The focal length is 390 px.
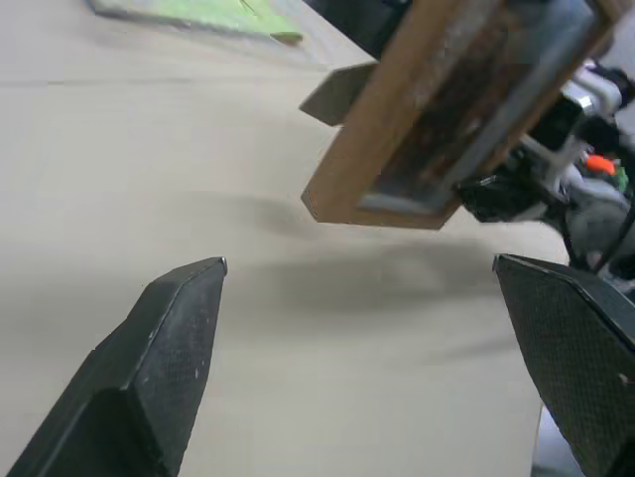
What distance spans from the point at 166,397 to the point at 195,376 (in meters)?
0.013

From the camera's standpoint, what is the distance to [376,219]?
0.774ft

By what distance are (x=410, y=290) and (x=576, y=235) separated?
0.134 meters

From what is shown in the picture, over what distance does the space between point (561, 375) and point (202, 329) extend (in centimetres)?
7.2

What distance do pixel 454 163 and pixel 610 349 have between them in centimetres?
18.3

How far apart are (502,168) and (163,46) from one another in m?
0.286

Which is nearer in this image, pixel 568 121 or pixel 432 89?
pixel 432 89

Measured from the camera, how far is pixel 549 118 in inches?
9.40

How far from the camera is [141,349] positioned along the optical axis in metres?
0.060

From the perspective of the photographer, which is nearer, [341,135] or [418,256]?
[341,135]

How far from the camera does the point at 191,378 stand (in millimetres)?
76

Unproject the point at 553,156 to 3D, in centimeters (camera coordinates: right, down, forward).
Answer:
(14.9, -5.3, 24.5)

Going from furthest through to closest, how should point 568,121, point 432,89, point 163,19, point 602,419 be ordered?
point 163,19 → point 568,121 → point 432,89 → point 602,419

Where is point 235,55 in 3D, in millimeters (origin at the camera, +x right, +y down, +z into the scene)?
(-79, -179, 375)

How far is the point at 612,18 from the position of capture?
194 mm

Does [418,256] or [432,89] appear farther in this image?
[418,256]

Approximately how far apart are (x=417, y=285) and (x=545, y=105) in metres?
0.142

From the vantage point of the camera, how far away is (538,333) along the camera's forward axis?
8.2 cm

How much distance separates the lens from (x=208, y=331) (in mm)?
88

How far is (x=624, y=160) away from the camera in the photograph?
24.6cm

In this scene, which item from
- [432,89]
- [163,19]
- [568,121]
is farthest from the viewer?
[163,19]

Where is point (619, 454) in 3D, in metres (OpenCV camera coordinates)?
(0.048, 0.034, 0.062)

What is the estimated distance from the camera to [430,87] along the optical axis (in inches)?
6.70
